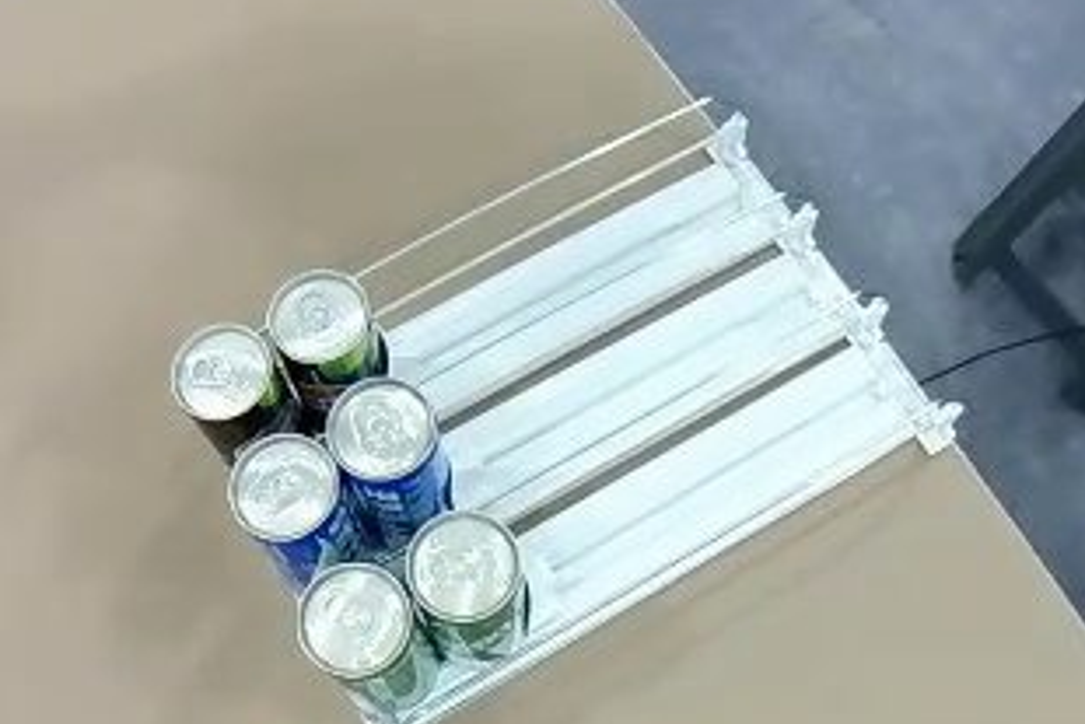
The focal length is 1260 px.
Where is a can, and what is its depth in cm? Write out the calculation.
Location: (467, 564)
Edges: (411, 585), (526, 585)
Size in pixels = 526 - 411 = 115 px
Physical size ~ 5.2 cm
Distance = focal length * physical size / size in pixels = 1260 * 5.2 / 115 = 57.0 cm
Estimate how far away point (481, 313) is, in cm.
75.0
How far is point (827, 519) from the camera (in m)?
0.722
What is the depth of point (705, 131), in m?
0.809
